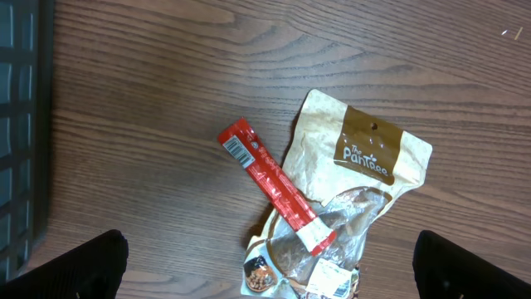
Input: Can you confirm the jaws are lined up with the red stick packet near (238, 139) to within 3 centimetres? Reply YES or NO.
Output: NO
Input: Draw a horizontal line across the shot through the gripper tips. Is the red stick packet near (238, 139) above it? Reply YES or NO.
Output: YES.
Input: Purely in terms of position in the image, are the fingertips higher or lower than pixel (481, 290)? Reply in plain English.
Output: In the image, the fingertips appear higher than pixel (481, 290).
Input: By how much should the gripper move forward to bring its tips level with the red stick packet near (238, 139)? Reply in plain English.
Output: About 17.7 centimetres.
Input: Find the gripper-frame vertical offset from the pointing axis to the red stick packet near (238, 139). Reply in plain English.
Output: Move the gripper 3.7 centimetres down.
